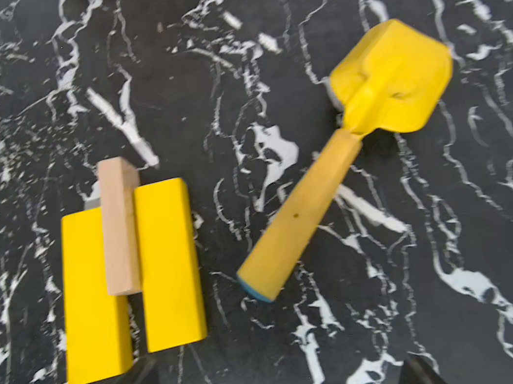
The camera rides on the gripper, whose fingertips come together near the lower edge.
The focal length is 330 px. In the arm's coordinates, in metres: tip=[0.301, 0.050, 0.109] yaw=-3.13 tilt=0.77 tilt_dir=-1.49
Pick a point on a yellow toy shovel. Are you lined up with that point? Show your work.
Yellow toy shovel: at (333, 172)
Where the gripper would land if it went straight down: (294, 333)
Error right in the picture ~ 0.024 m
Error up in the picture ~ 0.084 m
Picture right, in the arm's axes = (cos(yaw), sin(yaw)) = (cos(-3.13), sin(-3.13)) = (-1.000, -0.012)
Picture up, in the arm's axes = (-sin(yaw), cos(yaw)) = (0.012, -1.000)
Move = error right * picture right + error up * picture up = 0.024 * (-1.000, -0.012) + 0.084 * (0.012, -1.000) = (-0.023, -0.084) m
New position = tip + move = (0.301, 0.050) + (-0.023, -0.084) = (0.278, -0.034) m
Distance to move = sqrt((-0.023)**2 + (-0.084)**2) = 0.087 m
Lined up (within 0.02 m)? 0.087 >= 0.02, so no
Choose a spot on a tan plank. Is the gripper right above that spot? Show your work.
Tan plank: at (120, 229)
Where the gripper would land if it went straight down: (294, 333)
Error right in the picture ~ -0.099 m
Error up in the picture ~ 0.054 m
Picture right, in the arm's axes = (cos(yaw), sin(yaw)) = (cos(-3.13), sin(-3.13)) = (-1.000, -0.012)
Picture up, in the arm's axes = (-sin(yaw), cos(yaw)) = (0.012, -1.000)
Move = error right * picture right + error up * picture up = -0.099 * (-1.000, -0.012) + 0.054 * (0.012, -1.000) = (0.100, -0.053) m
New position = tip + move = (0.301, 0.050) + (0.100, -0.053) = (0.401, -0.003) m
Distance to move = sqrt(0.100**2 + (-0.053)**2) = 0.113 m
Lined up (within 0.02 m)? 0.113 >= 0.02, so no
